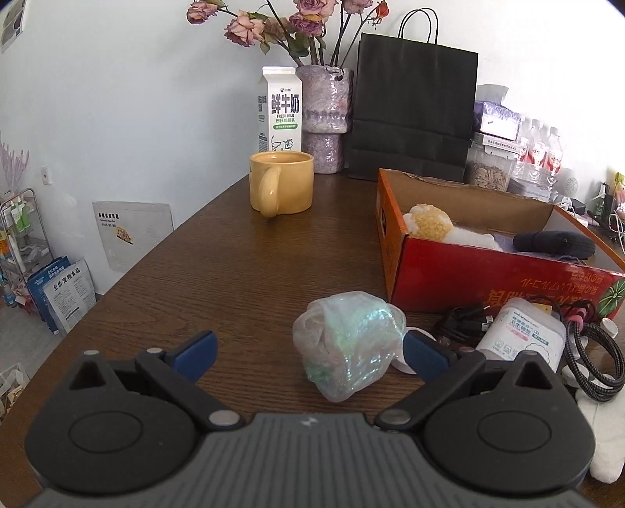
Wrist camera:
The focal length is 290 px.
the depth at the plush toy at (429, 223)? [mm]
Estimated at 267 millimeters.
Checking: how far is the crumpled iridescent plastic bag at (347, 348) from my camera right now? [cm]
14.1 centimeters, roughly.
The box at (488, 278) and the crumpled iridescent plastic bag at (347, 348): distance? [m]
0.148 meters
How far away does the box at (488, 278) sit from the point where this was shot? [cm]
About 20.9 centimeters from the camera.
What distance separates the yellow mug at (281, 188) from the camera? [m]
Somewhere near 0.386 meters.
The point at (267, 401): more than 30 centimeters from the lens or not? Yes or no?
no
